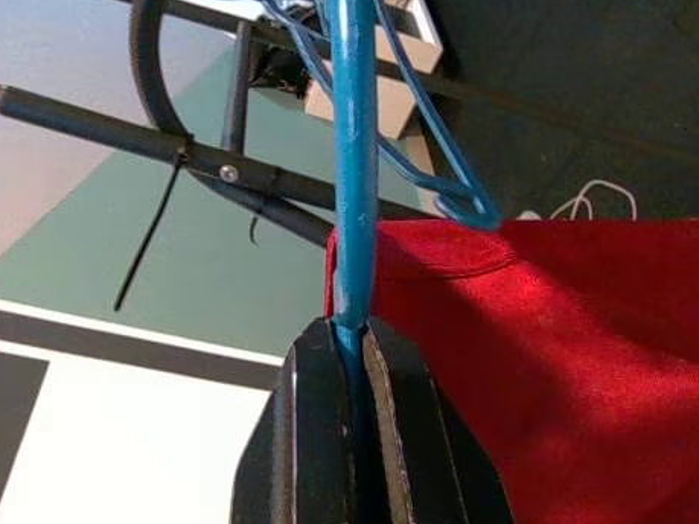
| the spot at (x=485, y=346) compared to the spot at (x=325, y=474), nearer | The spot at (x=325, y=474) |
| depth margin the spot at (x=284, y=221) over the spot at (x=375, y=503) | 35.7 centimetres |
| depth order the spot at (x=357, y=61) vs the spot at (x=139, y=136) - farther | The spot at (x=139, y=136) |
